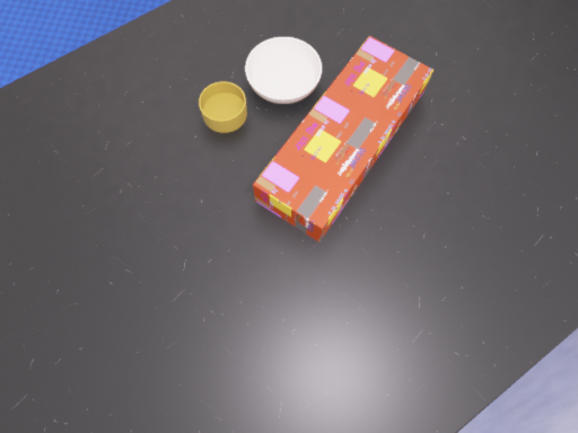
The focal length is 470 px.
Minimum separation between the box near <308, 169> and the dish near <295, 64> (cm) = 2
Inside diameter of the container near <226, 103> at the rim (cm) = 5
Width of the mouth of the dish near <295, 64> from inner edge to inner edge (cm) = 9
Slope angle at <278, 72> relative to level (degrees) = 0
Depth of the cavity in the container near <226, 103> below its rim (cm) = 2
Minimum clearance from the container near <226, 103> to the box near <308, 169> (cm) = 7
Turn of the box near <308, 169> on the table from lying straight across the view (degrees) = 56
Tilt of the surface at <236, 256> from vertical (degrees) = 90
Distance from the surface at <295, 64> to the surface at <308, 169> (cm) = 17
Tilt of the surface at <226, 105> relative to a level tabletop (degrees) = 0
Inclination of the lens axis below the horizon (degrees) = 69
